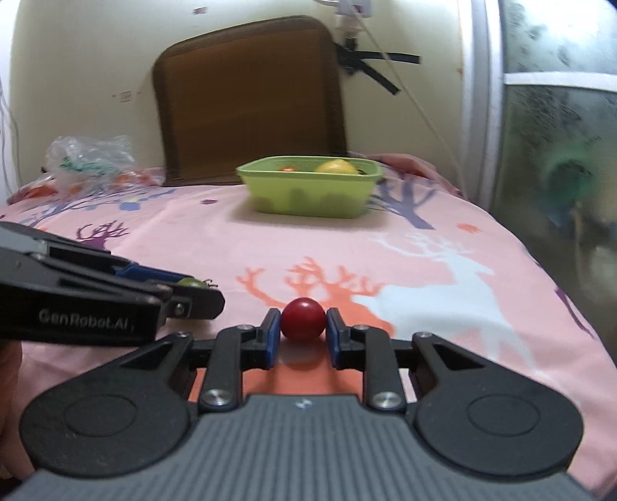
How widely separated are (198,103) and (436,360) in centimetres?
59.9

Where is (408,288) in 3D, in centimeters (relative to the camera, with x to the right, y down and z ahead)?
(7.6, 2.8, 19.6)

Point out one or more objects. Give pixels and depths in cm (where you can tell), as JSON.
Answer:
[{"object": "yellow fruit", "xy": [334, 167], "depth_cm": 32.0}, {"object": "green tub", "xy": [309, 193], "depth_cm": 31.3}, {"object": "green fruit", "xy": [191, 283]}, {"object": "red tomato", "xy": [303, 319], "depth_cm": 13.4}]

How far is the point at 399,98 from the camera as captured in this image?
49.7 cm

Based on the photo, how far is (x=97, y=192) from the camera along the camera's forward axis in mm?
485

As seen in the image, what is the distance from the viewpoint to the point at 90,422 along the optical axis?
3.9 centimetres

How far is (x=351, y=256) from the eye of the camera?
242mm

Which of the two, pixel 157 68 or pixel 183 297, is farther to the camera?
pixel 157 68

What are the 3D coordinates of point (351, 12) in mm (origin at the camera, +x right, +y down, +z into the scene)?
(87, -419, 374)

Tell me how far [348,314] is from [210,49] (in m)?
0.562

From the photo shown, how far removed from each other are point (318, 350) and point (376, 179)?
0.220 metres

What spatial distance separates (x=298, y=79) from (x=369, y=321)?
1.573 feet

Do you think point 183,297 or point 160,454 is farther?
point 183,297

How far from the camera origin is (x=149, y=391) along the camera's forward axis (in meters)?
0.054

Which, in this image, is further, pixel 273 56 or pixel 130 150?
pixel 130 150

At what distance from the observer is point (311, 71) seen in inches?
18.41

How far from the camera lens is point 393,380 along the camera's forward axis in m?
0.064

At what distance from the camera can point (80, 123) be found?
526 millimetres
